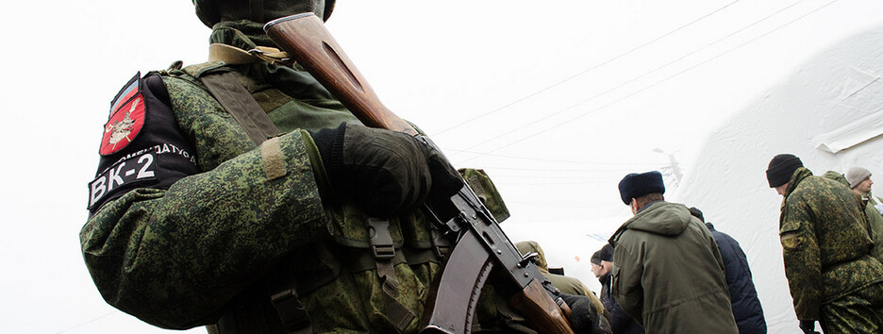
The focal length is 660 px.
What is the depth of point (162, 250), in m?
0.628
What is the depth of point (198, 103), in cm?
77.4
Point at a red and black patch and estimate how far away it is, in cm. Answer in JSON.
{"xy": [124, 118], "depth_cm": 74.7}
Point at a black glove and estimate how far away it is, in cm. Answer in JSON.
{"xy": [383, 168], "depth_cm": 69.8}
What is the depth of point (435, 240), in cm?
83.3
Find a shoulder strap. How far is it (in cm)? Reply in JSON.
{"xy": [240, 105], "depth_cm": 81.1}
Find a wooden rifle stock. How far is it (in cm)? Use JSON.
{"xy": [332, 68], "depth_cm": 85.2}
